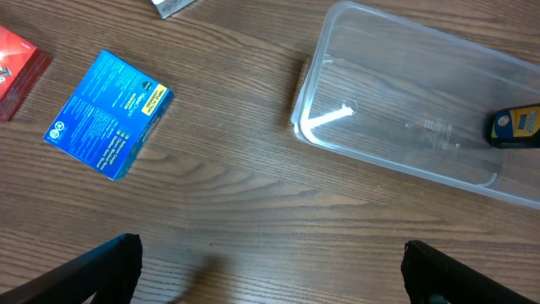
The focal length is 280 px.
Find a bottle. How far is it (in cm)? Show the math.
Location: (512, 132)
Edges: (513, 107), (513, 148)
Size in pixels = 148 - 107 = 41 px
Actual size ≈ 5.0 cm
Distance = focal length * actual size / size in pixels = 280 * 5.0 / 41 = 34.1 cm
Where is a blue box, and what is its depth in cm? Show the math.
Location: (115, 108)
Edges: (81, 161), (138, 70)
Size in pixels = sqrt((138 - 81)^2 + (161 - 70)^2) = 107 px
Actual size ≈ 11.0 cm
Distance = focal length * actual size / size in pixels = 280 * 11.0 / 107 = 28.8 cm
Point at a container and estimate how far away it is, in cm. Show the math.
Location: (407, 87)
Edges: (411, 174), (455, 37)
Size in pixels = sqrt((455 - 411)^2 + (174 - 37)^2) = 144 px
Actual size ≈ 19.3 cm
Distance = focal length * actual size / size in pixels = 280 * 19.3 / 144 = 37.5 cm
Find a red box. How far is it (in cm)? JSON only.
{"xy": [25, 62], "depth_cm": 27.1}
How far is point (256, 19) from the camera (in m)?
0.329
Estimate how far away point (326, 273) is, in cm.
33.7
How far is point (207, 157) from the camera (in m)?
0.320
